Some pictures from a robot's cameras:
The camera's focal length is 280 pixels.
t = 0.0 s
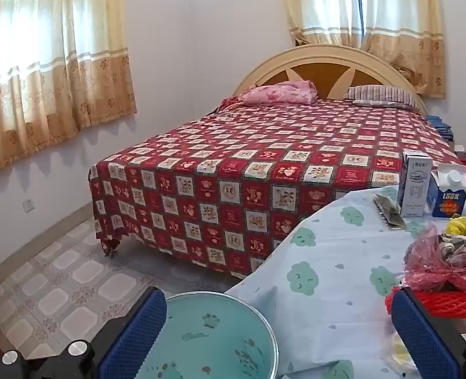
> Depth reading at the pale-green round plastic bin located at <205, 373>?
Roughly 1.5 feet.
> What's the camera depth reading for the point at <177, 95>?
Close to 9.8 feet.
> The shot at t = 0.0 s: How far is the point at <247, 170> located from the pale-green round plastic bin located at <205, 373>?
Around 2.0 feet.
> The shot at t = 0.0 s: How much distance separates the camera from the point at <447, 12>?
Somewhere near 5.4 feet.
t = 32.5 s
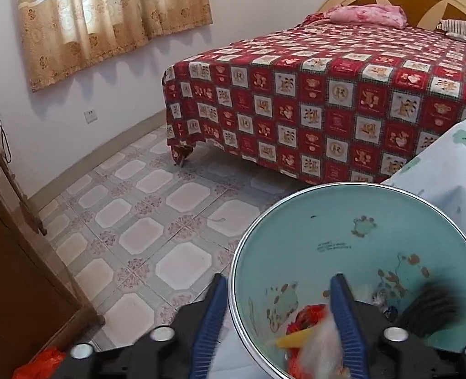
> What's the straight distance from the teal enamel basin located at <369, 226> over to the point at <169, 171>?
approx 4.6 feet
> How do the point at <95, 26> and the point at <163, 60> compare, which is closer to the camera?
The point at <95, 26> sits closer.
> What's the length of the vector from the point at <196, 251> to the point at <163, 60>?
My estimate is 5.4 feet.
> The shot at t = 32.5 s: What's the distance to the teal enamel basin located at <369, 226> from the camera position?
About 1.0 feet.
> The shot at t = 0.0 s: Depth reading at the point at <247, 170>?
3.0 feet.
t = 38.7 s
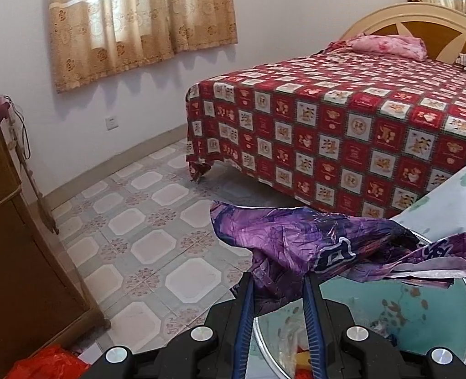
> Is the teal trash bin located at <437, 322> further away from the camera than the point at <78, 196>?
No.
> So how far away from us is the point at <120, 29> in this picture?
Approximately 5.2 feet.
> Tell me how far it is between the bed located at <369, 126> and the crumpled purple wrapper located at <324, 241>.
Roughly 2.5 feet.
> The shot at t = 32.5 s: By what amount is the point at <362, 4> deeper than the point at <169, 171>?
1.4 feet more distance.
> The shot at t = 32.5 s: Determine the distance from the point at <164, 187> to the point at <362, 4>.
~7.8 feet
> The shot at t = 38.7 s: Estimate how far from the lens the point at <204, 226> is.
The point at <204, 226> sits about 4.3 feet away.
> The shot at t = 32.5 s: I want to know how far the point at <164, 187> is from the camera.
The point at <164, 187> sits about 4.8 feet away.
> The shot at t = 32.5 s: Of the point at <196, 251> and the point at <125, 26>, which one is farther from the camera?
That would be the point at <125, 26>.
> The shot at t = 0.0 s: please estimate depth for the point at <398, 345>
The depth is 0.8 feet.
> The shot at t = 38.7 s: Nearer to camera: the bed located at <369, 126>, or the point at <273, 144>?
Closer: the bed located at <369, 126>
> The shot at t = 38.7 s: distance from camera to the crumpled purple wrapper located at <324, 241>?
I'd say 0.4 feet.
